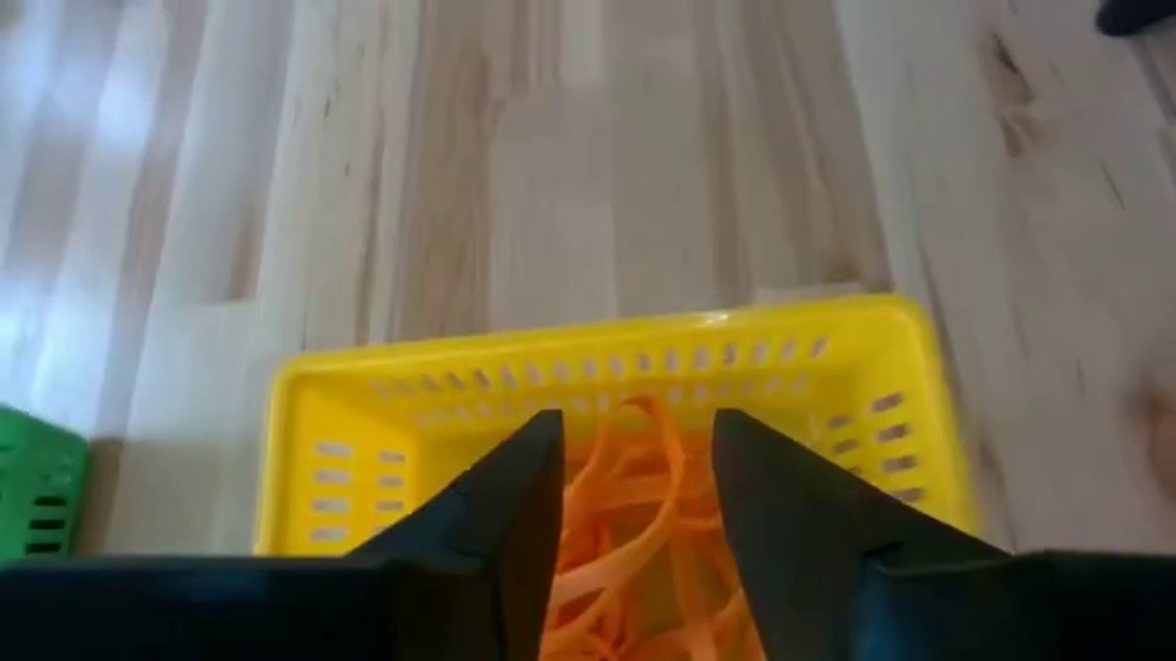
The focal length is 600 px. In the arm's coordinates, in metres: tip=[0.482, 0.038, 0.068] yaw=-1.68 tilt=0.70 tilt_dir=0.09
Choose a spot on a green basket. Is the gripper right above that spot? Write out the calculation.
Green basket: at (43, 450)
Where the gripper would land: (664, 469)
Gap right in the image ≈ -0.197 m
Gap up in the image ≈ 0.010 m
Image right, in the arm's axes = (cos(yaw), sin(yaw)) = (cos(-1.68), sin(-1.68)) = (-0.109, -0.994)
Image up, in the arm's axes = (-sin(yaw), cos(yaw)) = (0.994, -0.109)
Move = gap right × image right + gap up × image up = -0.197 × (-0.109, -0.994) + 0.010 × (0.994, -0.109) = (0.031, 0.195) m
Goal = tip + move = (0.482, 0.038) + (0.031, 0.195) = (0.513, 0.233) m
Length of the move = √(0.031² + 0.195²) = 0.197 m
Lined up (within 0.02 m)? 0.197 ≥ 0.02, so no
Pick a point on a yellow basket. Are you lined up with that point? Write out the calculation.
Yellow basket: at (390, 414)
Where the gripper would land: (664, 469)
Gap right in the image ≈ -0.076 m
Gap up in the image ≈ 0.017 m
Image right, in the arm's axes = (cos(yaw), sin(yaw)) = (cos(-1.68), sin(-1.68)) = (-0.109, -0.994)
Image up, in the arm's axes = (-sin(yaw), cos(yaw)) = (0.994, -0.109)
Move = gap right × image right + gap up × image up = -0.076 × (-0.109, -0.994) + 0.017 × (0.994, -0.109) = (0.025, 0.074) m
Goal = tip + move = (0.482, 0.038) + (0.025, 0.074) = (0.507, 0.112) m
Length of the move = √(0.025² + 0.074²) = 0.078 m
Lined up (within 0.02 m)? 0.078 ≥ 0.02, so no
